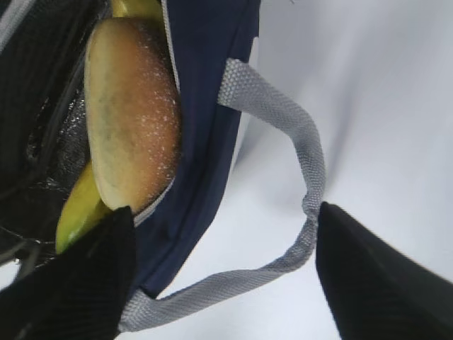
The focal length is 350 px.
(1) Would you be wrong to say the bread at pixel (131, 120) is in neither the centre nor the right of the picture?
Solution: no
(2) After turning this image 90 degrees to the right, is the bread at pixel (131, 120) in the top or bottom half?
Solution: top
